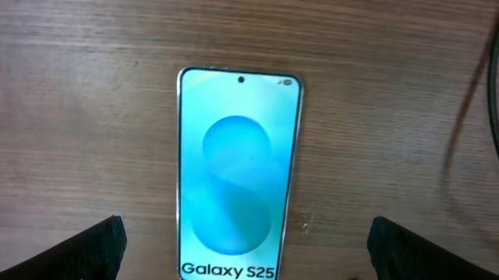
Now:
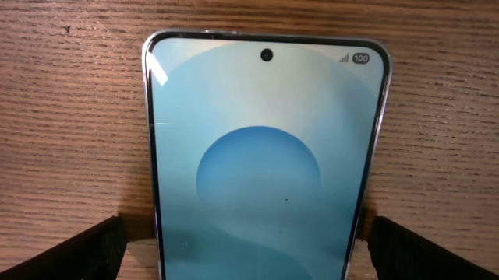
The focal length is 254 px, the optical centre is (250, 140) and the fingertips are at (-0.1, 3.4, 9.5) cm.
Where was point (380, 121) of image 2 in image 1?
[300, 115]
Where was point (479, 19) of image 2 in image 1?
[347, 64]
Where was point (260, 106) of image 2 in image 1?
[238, 105]
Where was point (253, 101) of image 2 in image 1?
[234, 103]
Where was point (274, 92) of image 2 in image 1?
[245, 98]
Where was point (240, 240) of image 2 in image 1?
[226, 182]
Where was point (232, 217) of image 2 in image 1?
[222, 168]
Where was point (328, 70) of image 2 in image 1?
[271, 88]
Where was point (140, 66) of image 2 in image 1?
[175, 83]
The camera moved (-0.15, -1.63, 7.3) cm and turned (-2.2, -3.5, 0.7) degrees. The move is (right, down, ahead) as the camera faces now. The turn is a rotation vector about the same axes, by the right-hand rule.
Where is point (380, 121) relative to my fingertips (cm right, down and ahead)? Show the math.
In image 1: (300, 115)
Lens distortion: small
Without the rotation = (300, 115) rotated by (2.2, 3.5, -0.7) degrees = (316, 104)
Disparity in x = 316 − 380 = -64 px
Pixels from centre = 316 − 250 = 66 px
Depth = (focal length × move right − pixels from centre × move ahead) ÷ disparity = (254 × (-0.15) − 66 × 7.3) ÷ (-64) = (-38.1 − 481.8) ÷ (-64) = -519.9 ÷ (-64) = 8.1 cm
Right of the camera = (x − centre x) × depth ÷ focal length = (380 − 250) × 8.1 ÷ 254 = 4.1 cm
Down from the camera = (y − centre y) × depth ÷ focal length = (121 − 140) × 8.1 ÷ 254 = -0.6 cm
Offset = (right, down, depth) − fingertips = (4.1, -0.6, 8.1) − (-0.1, 3.4, 9.5) = (4.2, -4.0, -1.4) cm
Is that point where the fingertips would close? no
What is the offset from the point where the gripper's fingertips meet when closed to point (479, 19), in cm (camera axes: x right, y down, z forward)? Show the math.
In image 1: (347, 64)
Lens distortion: small
Without the rotation = (347, 64) rotated by (2.2, 3.5, -0.7) degrees = (366, 50)
Disparity in x = 366 − 479 = -113 px
Pixels from centre = 366 − 250 = 116 px
Depth = (focal length × move right − pixels from centre × move ahead) ÷ disparity = (254 × (-0.15) − 116 × 7.3) ÷ (-113) = (-38.1 − 846.8) ÷ (-113) = -884.9 ÷ (-113) = 7.8 cm
Right of the camera ≈ 7.2 cm
Down from the camera ≈ -3.8 cm
Offset = (right, down, depth) − fingertips = (7.2, -3.8, 7.8) − (-0.1, 3.4, 9.5) = (7.3, -7.2, -1.7) cm
Is that point where the fingertips would close? no
